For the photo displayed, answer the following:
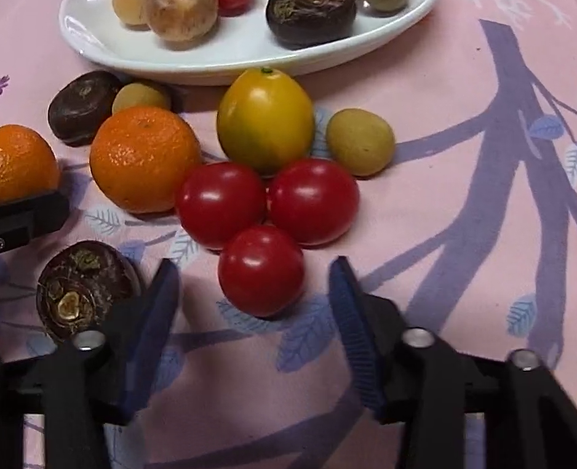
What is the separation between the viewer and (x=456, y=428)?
5.8 cm

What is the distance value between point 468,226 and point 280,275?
78 mm

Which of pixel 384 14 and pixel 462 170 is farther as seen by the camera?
pixel 384 14

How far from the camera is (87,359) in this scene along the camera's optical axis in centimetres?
7.0

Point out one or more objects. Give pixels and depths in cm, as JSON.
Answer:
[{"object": "red tomato", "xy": [261, 271], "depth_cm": 11.2}]

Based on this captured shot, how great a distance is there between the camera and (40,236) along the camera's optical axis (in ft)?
0.482

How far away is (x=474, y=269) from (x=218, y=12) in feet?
0.627

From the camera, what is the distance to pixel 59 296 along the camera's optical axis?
114 mm

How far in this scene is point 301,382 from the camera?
0.120 meters

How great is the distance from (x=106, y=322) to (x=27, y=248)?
9.5 centimetres

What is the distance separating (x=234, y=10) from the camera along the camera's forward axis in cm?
19.1

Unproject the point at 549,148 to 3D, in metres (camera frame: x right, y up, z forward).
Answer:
(0.128, 0.035, 0.149)

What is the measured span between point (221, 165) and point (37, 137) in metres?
0.088

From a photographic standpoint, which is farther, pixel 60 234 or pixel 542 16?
pixel 542 16

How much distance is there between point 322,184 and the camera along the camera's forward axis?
0.404 ft

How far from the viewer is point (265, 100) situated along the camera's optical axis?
4.94 inches

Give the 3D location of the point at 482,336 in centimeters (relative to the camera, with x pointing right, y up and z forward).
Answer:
(6.9, -3.9, 12.0)

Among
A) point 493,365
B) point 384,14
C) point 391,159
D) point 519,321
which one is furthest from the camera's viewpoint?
point 384,14
